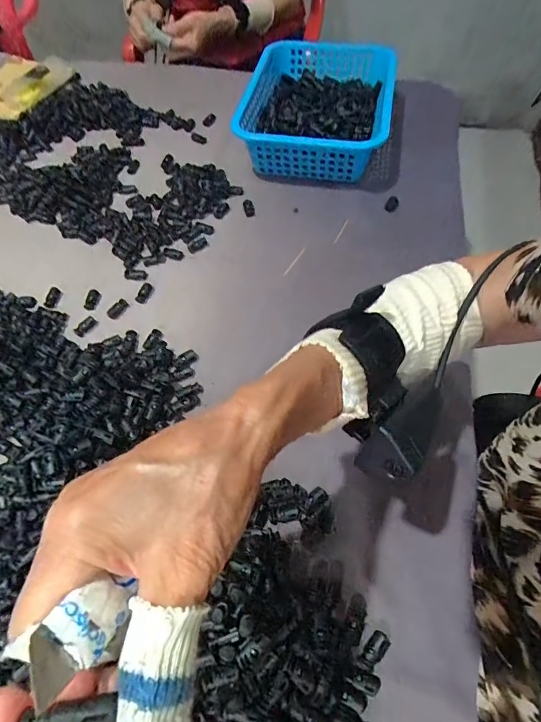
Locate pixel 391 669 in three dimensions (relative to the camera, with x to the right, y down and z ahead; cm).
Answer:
(9.2, 23.7, 32.0)

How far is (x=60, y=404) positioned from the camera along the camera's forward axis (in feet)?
1.386

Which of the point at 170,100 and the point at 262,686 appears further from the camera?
the point at 170,100

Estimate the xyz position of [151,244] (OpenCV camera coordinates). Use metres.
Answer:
(-0.164, -0.160, 0.573)

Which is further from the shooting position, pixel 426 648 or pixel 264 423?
pixel 426 648

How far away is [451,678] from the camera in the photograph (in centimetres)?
31.1

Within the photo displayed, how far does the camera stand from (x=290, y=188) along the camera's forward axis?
649 mm

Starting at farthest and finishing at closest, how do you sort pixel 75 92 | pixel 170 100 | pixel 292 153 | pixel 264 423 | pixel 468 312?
pixel 170 100 > pixel 75 92 > pixel 292 153 > pixel 468 312 > pixel 264 423

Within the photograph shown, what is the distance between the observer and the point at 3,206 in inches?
25.08

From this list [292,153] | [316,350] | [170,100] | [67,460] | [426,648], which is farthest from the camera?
[170,100]

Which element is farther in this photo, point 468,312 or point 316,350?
point 468,312

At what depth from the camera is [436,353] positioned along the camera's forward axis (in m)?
0.275

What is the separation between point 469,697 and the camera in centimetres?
30.3

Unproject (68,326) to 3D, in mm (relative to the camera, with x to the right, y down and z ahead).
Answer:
(-244, -41, 501)

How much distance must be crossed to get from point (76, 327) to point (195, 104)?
0.745m

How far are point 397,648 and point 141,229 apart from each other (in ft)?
1.826

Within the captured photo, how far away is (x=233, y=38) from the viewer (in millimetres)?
832

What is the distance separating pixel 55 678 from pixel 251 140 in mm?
626

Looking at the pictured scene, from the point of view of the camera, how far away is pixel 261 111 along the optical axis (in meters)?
0.649

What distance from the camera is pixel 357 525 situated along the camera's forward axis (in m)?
0.377

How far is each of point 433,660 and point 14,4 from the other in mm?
1732

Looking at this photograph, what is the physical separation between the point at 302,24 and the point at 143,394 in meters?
1.047

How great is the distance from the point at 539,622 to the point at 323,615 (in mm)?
151
